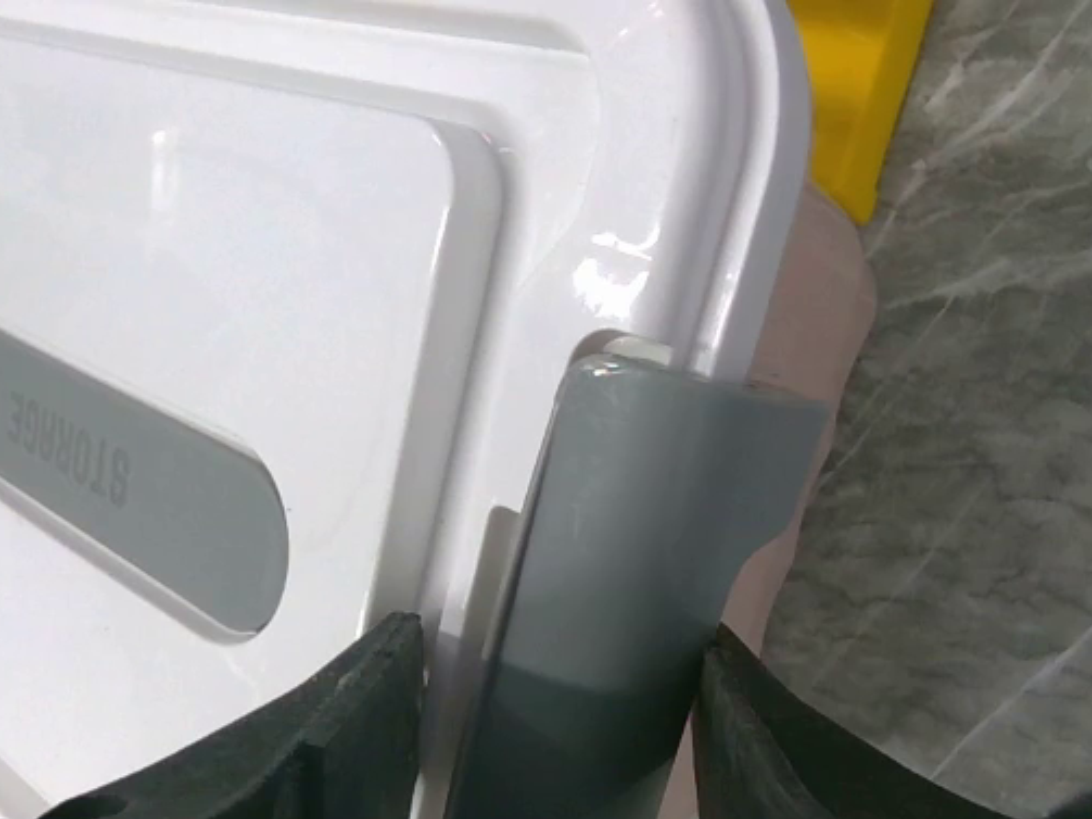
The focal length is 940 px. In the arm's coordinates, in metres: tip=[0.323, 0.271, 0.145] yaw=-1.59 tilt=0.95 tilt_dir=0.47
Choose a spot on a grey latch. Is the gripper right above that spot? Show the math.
Grey latch: pixel (676, 461)
Spot straight below the gripper: (558, 635)
Offset right in the picture: about 0.030 m
Offset up in the picture: about 0.028 m
Picture right, in the arm's axes = (cos(yaw), sin(yaw)) = (cos(-1.59), sin(-1.59)) = (-0.019, -1.000)
Picture up, in the arm's axes = (-sin(yaw), cos(yaw)) = (1.000, -0.019)
Move = offset right * picture right + offset up * picture up = 0.030 * (-0.019, -1.000) + 0.028 * (1.000, -0.019) = (0.027, -0.031) m
New position = tip + move = (0.323, 0.271) + (0.027, -0.031) = (0.350, 0.240) m
Distance to move = sqrt(0.027^2 + (-0.031)^2) = 0.041 m
Lined up (within 0.02 m)? 0.041 >= 0.02, so no
